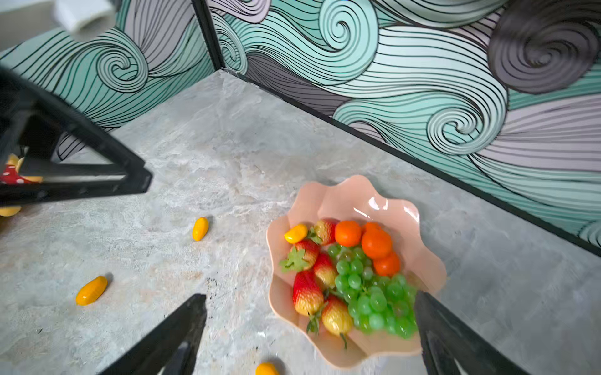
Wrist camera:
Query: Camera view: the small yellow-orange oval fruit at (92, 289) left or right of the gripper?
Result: Left
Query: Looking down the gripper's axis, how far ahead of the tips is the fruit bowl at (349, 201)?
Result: ~27.6 cm
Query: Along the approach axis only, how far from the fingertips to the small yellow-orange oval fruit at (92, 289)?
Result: ~15.5 cm
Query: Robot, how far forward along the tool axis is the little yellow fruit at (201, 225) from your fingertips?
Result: ~24.2 cm
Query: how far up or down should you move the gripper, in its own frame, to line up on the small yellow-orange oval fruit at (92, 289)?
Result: 18.8 cm down
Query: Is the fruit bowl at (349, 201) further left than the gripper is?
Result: Nope
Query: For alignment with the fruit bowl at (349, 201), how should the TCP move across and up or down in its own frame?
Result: 7.8 cm to the right, 11.0 cm down
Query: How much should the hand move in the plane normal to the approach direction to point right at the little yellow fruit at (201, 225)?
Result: 18.8 cm to the left, 14.0 cm down
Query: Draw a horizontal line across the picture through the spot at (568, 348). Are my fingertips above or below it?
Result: Above
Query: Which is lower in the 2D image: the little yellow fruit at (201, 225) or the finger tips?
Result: The finger tips
